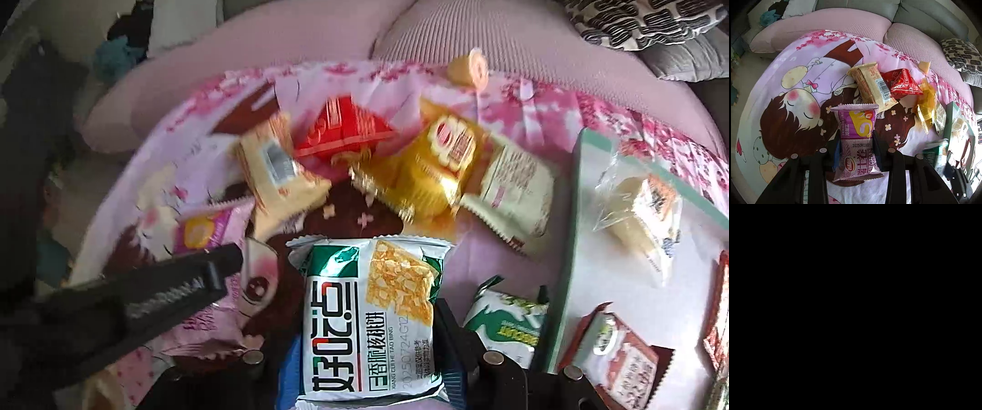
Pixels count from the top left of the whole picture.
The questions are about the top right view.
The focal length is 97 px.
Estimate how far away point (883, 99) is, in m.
0.146
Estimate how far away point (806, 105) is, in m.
0.157
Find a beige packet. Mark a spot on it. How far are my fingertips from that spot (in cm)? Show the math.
Where the fingertips would meet: at (855, 133), depth ≈ 13.1 cm
Beige packet: at (872, 84), depth ≈ 14.9 cm
Forward = object depth - fingertip depth = 14.9 - 13.1 = 1.8 cm
Right of the fingertips ≈ 2.6 cm
Down from the fingertips ≈ -7.1 cm
Distance = sqrt(forward^2 + right^2 + down^2) = sqrt(1.8^2 + 2.6^2 + (-7.1)^2) = 7.8 cm
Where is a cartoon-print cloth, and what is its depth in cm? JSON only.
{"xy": [794, 88], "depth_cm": 16.0}
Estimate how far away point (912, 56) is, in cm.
28.0
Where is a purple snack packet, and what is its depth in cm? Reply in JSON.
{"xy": [858, 138], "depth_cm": 9.6}
